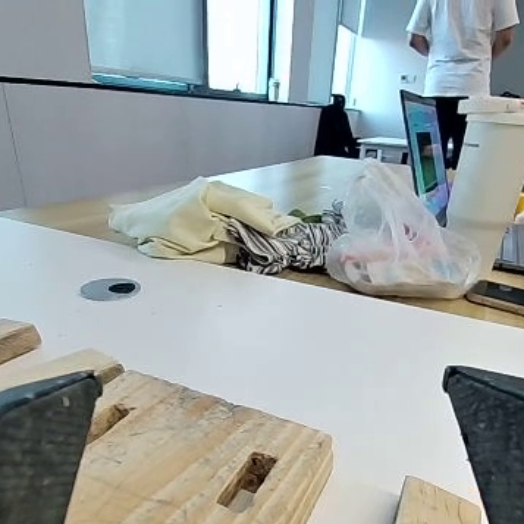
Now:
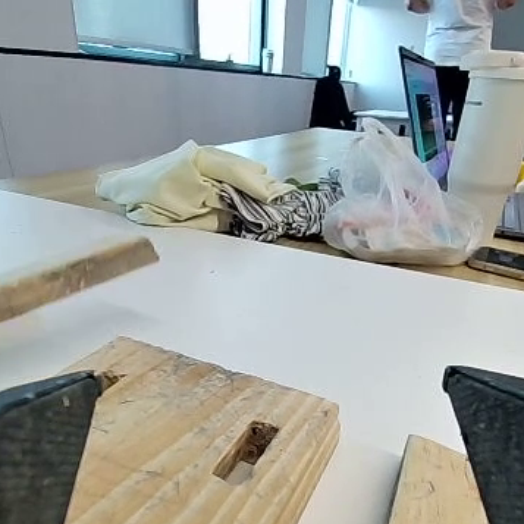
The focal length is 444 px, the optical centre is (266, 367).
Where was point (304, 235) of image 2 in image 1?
[308, 267]
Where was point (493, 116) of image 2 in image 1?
[490, 158]
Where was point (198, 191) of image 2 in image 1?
[207, 226]
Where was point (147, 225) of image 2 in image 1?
[157, 257]
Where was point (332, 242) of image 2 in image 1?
[335, 275]
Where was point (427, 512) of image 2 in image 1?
out of view
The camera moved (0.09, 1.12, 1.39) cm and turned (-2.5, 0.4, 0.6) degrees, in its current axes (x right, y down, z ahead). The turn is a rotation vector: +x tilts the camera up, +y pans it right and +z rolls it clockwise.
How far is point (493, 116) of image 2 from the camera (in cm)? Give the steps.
Same point in image 1: (490, 158)
Lens distortion: small
Without the rotation = (490, 158) rotated by (2.5, -0.4, -0.6) degrees = (489, 132)
Parallax in y = 132 − 116 = 16 px
Pixels from centre = 132 − 367 = -235 px
Depth = (focal length × move down − pixels from centre × move ahead) ÷ parallax = (444 × 1.12 − (-235) × 1.39) ÷ 16 = (497.28 − (-326.65)) ÷ 16 = 823.93 ÷ 16 = 51.5 cm
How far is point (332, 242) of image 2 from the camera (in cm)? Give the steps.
Same point in image 1: (335, 275)
Lens distortion: small
Without the rotation = (335, 275) rotated by (2.5, -0.4, -0.6) degrees = (331, 254)
Parallax in y = 254 − 242 = 12 px
Pixels from centre = 254 − 367 = -113 px
Depth = (focal length × move down − pixels from centre × move ahead) ÷ parallax = (444 × 1.12 − (-113) × 1.39) ÷ 12 = (497.28 − (-157.07)) ÷ 12 = 654.35 ÷ 12 = 54.5 cm
